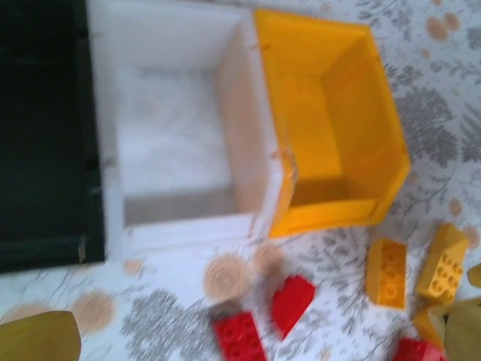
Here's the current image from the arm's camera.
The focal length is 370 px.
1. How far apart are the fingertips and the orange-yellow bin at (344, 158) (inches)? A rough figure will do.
12 in
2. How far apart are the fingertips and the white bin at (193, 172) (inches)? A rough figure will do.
9 in
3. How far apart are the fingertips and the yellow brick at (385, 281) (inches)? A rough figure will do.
11 in
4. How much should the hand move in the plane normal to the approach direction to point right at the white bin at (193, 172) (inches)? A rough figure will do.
2 in to the left; 2 in down
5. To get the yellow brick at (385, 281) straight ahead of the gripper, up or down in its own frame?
down
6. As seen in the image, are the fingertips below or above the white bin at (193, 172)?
below
